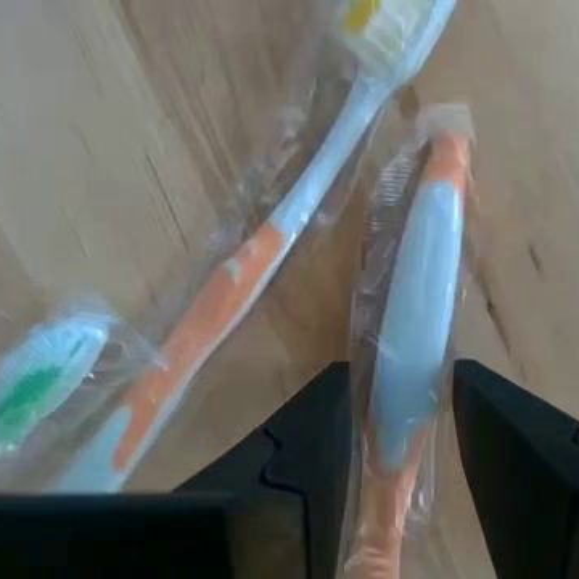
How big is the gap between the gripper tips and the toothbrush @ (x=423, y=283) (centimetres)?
2.0
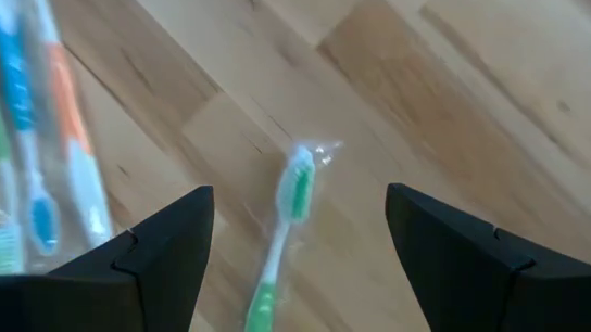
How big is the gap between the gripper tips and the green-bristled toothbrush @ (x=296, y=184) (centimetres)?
5.1
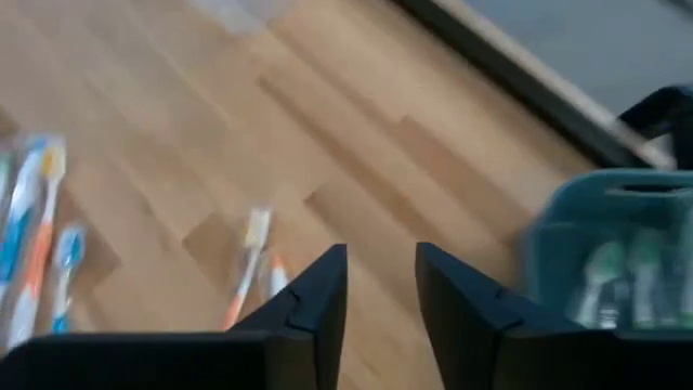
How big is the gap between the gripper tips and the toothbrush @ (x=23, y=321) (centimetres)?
30.8
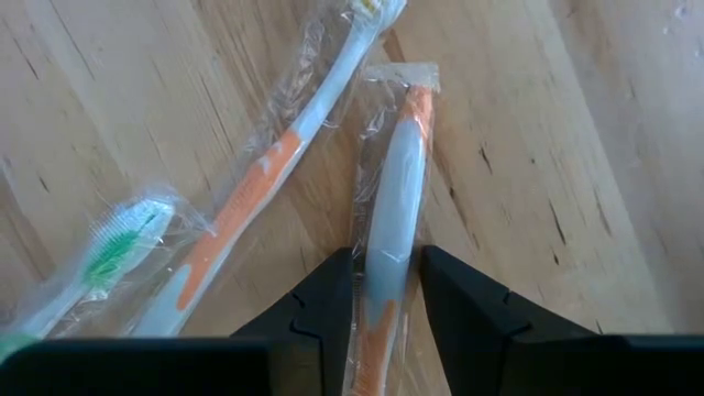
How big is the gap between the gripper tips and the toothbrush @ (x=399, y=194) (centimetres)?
2.4
